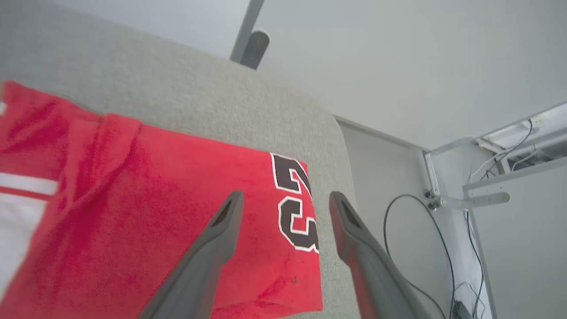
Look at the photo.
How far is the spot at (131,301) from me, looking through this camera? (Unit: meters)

It's about 0.128 m away.

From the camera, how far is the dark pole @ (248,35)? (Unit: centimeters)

Depth: 43.4 cm.

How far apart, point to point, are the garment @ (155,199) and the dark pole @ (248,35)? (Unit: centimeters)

Straight line: 39.5 cm.

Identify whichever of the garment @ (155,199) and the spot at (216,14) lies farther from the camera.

The spot at (216,14) sits farther back.

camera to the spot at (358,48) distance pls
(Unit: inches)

The depth is 21.4 in.

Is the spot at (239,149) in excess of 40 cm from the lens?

No

